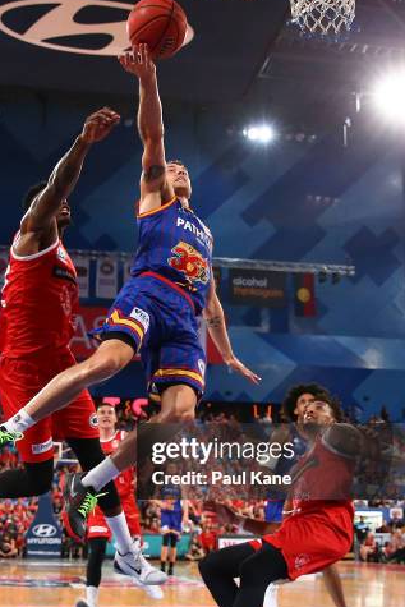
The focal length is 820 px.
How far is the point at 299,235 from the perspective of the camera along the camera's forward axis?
84.9 feet

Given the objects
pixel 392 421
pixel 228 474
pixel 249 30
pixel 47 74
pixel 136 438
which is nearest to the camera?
pixel 136 438

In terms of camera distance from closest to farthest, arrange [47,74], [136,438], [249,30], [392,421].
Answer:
1. [136,438]
2. [249,30]
3. [47,74]
4. [392,421]

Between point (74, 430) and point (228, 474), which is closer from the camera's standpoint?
point (74, 430)

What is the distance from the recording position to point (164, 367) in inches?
191

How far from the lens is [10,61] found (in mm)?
19278

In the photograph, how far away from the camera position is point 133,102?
82.2ft

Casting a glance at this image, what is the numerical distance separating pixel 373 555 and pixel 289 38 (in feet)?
42.5

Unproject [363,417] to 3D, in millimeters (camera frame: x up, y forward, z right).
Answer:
(-3427, 24668, 4849)

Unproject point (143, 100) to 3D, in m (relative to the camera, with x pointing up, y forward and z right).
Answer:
(1.19, 4.85, -0.34)

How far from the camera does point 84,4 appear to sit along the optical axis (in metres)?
15.1

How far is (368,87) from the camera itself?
78.5ft

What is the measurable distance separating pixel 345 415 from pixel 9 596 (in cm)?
1564

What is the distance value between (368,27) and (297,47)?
6.02 feet

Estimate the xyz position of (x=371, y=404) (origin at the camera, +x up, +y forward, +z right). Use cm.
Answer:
(-305, 2478, 510)

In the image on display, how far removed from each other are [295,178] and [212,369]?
6.91 m

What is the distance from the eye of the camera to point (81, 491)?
469 centimetres

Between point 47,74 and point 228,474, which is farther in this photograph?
point 47,74

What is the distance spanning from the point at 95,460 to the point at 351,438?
168cm

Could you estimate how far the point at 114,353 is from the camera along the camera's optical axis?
14.3 ft

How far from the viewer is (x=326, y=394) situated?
5.54 m

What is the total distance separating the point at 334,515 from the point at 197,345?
4.62ft
